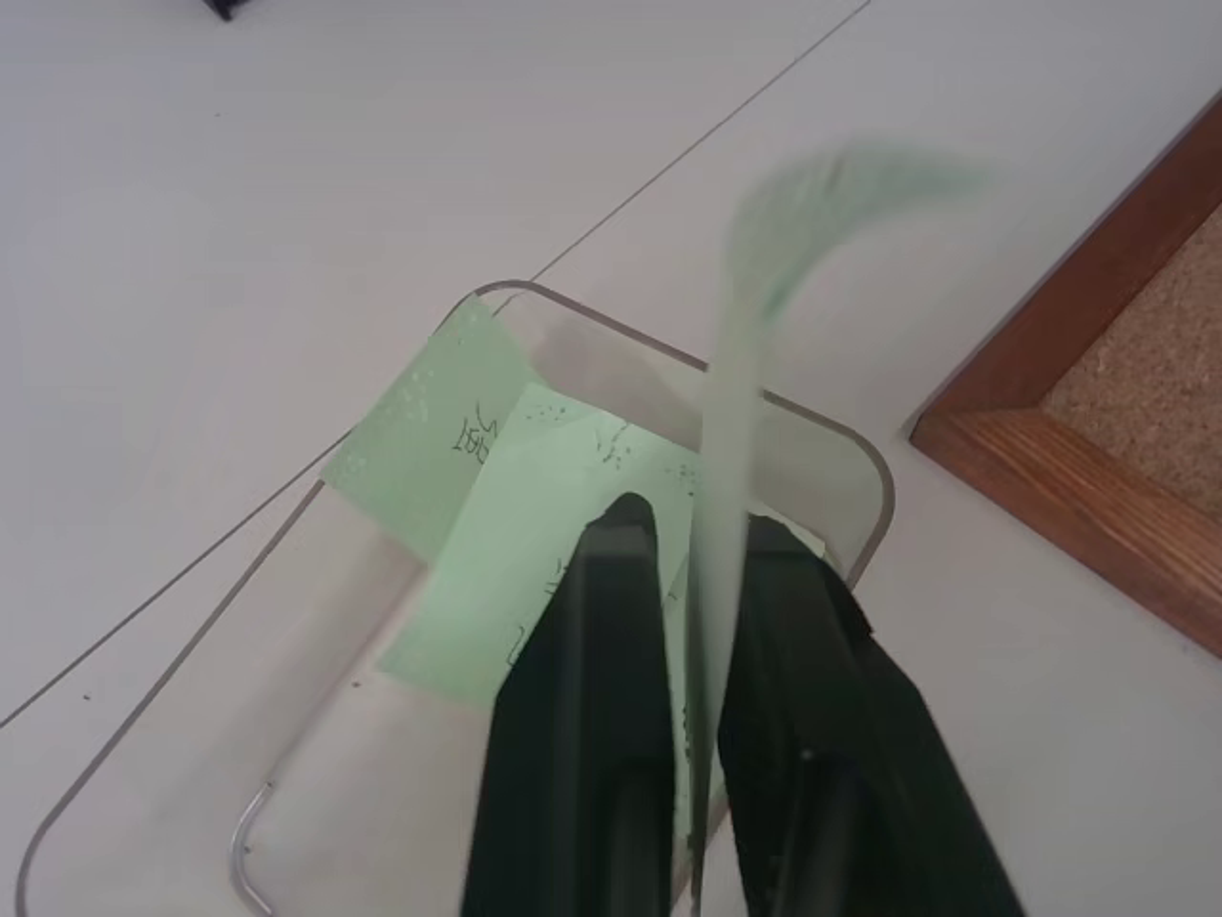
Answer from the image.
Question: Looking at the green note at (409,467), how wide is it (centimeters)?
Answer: Roughly 2.6 centimeters.

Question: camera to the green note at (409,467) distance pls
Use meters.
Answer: Roughly 0.169 meters.

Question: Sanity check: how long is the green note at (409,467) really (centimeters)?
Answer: Roughly 5.1 centimeters.

